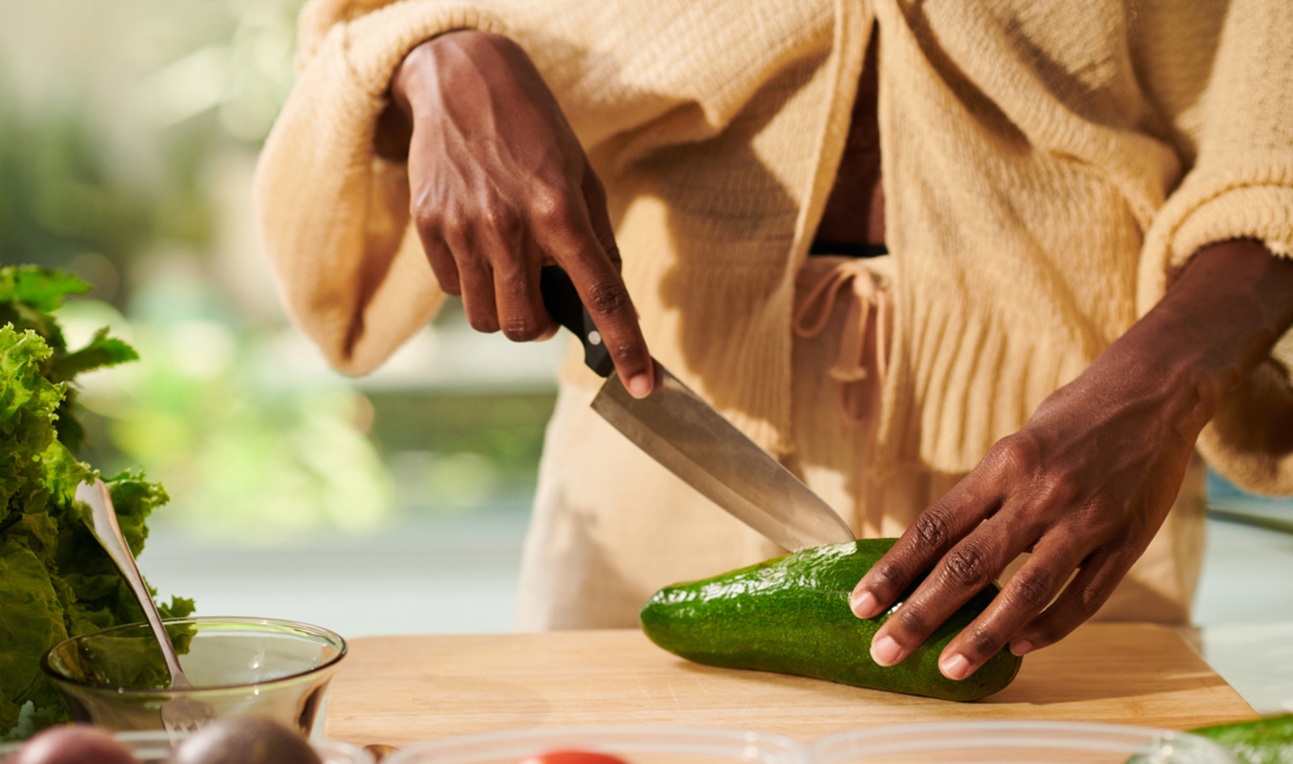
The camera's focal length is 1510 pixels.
Distance from the knife at (697, 441) to the glass bowl at (210, 666)? (in inches) Answer: The distance separating the glass bowl at (210, 666) and the knife at (697, 441) is roughly 10.5 in.
What's the depth of the glass bowl at (210, 666) in this frame? (in inches) Answer: The glass bowl at (210, 666) sits 26.7 in from the camera.
how far away is the metal spoon at (120, 553) from the camera in this shot
(in inches) Answer: From the lens, the metal spoon at (120, 553) is about 25.3 in away.
Work out how far the knife at (697, 441) is from the camera's viewpoint. (in inches) Answer: The z-distance from the camera to the knife at (697, 441) is 31.2 in.
Relative to the camera, is pixel (600, 312) nearer than pixel (814, 70)? Answer: Yes
What's the camera depth reading for pixel (517, 178)? (in inches) Answer: As far as I can tell, pixel (517, 178) is 28.6 in from the camera.
